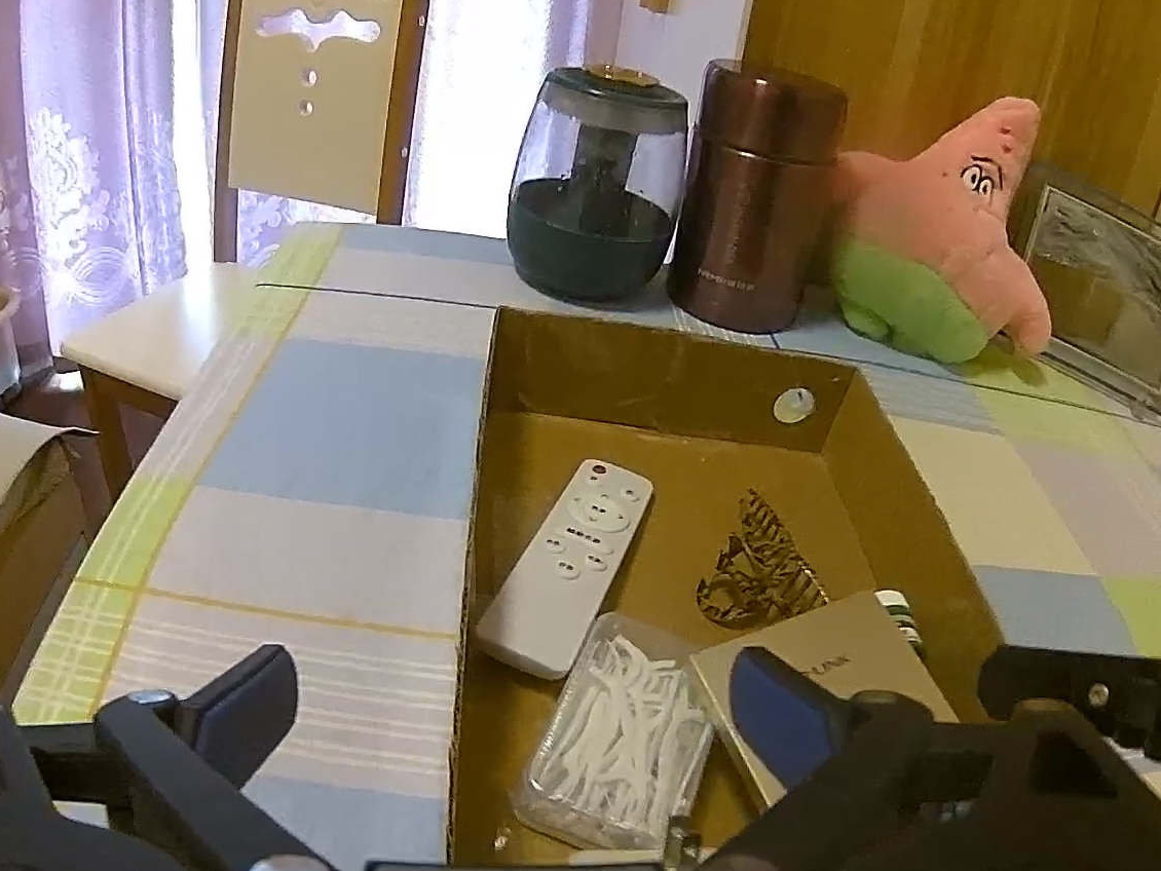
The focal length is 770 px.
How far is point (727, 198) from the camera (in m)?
0.510
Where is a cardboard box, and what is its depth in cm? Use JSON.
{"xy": [676, 408], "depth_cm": 42.7}
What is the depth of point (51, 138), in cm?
128.7
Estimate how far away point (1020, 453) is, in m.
0.471
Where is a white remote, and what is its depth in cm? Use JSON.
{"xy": [556, 589], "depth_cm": 30.4}
